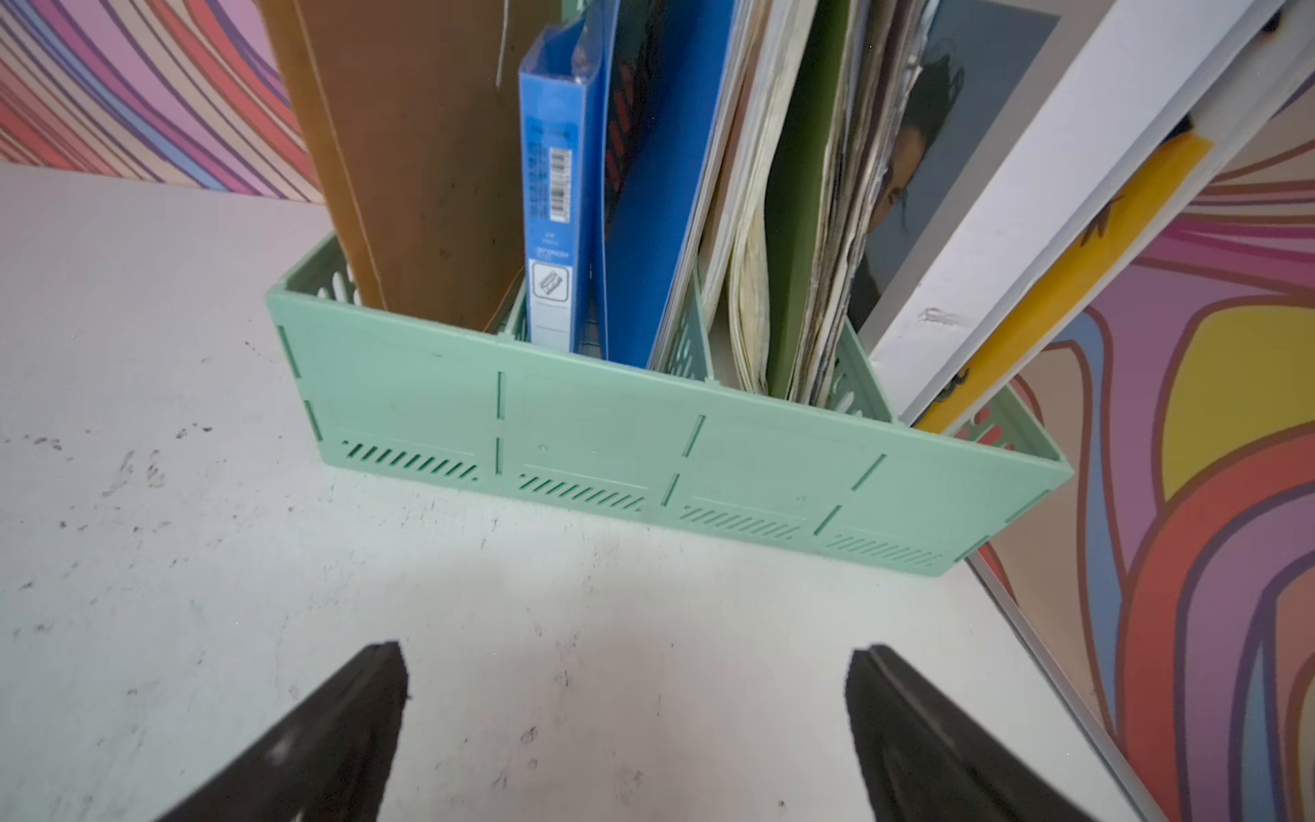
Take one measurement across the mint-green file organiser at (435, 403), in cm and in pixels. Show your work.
Physical span ≈ 32.5 cm
Edges: (282, 340), (1060, 484)
Span in the image = √((1060 − 282)² + (484 − 340)²) = 791 px
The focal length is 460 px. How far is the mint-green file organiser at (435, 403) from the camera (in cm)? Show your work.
Depth = focal length × physical span / span in the image = 460 × 32.5 / 791 = 18.9 cm
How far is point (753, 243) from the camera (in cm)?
20.6
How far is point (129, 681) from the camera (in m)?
0.149
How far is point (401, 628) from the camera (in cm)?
17.9
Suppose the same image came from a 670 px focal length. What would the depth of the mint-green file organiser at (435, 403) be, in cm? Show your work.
Depth = focal length × physical span / span in the image = 670 × 32.5 / 791 = 27.5 cm
